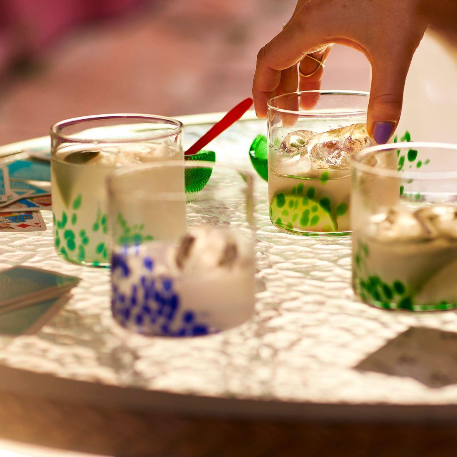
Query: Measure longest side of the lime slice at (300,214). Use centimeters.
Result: My estimate is 4.9 cm.
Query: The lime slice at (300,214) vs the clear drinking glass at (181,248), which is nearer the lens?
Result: The clear drinking glass.
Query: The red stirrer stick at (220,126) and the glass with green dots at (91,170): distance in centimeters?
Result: The distance is about 18.7 cm.
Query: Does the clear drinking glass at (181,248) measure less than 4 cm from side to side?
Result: no
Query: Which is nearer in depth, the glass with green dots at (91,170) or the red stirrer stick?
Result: Pretty sure it's the glass with green dots.
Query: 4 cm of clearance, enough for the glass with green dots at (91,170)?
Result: no
